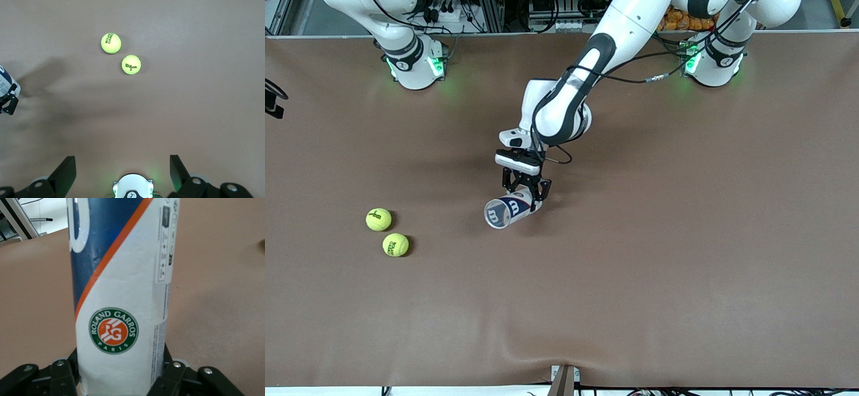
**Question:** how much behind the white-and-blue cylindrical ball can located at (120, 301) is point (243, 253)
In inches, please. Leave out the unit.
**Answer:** 9.5

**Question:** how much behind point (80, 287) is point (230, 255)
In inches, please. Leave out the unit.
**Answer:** 9.4

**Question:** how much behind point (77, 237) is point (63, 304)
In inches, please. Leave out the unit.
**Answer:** 8.4

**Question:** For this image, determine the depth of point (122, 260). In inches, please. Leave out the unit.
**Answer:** 3.2

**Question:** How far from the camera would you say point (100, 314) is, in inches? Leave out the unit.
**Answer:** 3.6

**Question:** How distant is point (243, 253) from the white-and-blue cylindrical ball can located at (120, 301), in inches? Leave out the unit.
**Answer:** 13.8

